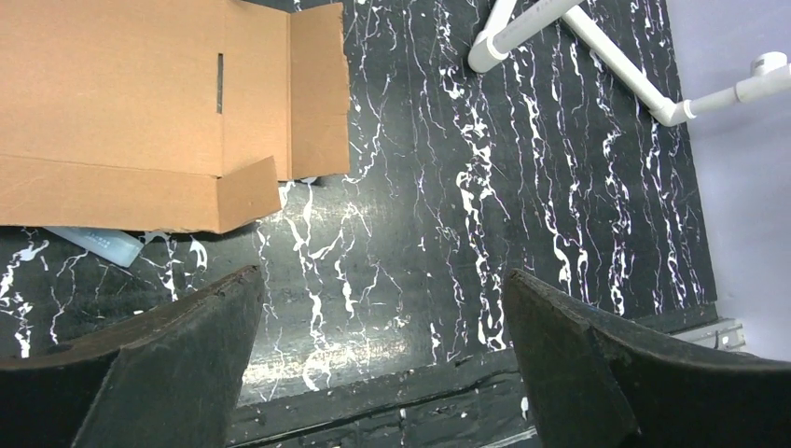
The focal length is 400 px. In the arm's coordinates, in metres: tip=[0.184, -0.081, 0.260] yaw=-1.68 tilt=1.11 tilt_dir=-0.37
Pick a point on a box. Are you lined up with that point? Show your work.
Box: pixel (173, 98)
Going straight down, the gripper lands at: (260, 286)
Offset right in the picture ≈ -0.084 m
Offset up in the picture ≈ 0.164 m
Picture right, in the arm's axes = (cos(yaw), sin(yaw)) = (cos(-1.68), sin(-1.68)) = (-0.109, -0.994)
Picture up, in the arm's axes = (-sin(yaw), cos(yaw)) = (0.994, -0.109)
Move = offset right × picture right + offset up × picture up = -0.084 × (-0.109, -0.994) + 0.164 × (0.994, -0.109) = (0.172, 0.066) m
Goal = tip + move = (0.184, -0.081) + (0.172, 0.066) = (0.356, -0.015) m
Distance to move = √(0.172² + 0.066²) = 0.184 m
Lined up (within 0.02 m)? 0.184 ≥ 0.02, so no
